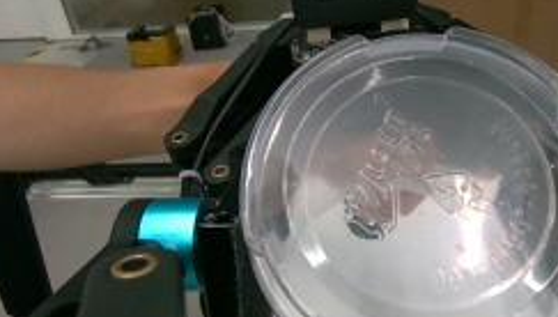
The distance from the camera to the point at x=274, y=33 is 189 mm.
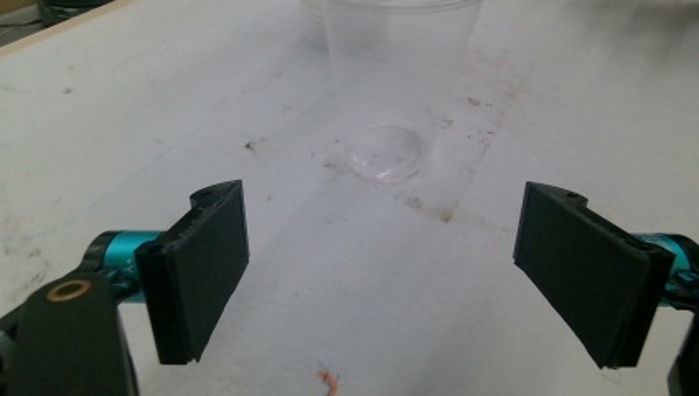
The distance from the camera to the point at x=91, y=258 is 77 mm.
